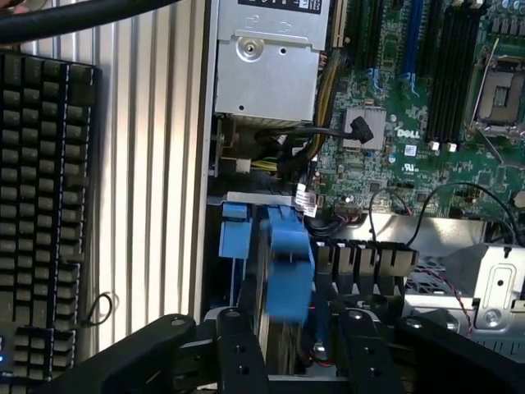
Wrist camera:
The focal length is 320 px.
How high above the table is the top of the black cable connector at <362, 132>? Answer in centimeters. 8.2
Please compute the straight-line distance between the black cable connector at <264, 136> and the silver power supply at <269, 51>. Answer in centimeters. 9.9
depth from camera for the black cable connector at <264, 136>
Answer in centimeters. 29.1
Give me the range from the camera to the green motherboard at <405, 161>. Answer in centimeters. 37.0
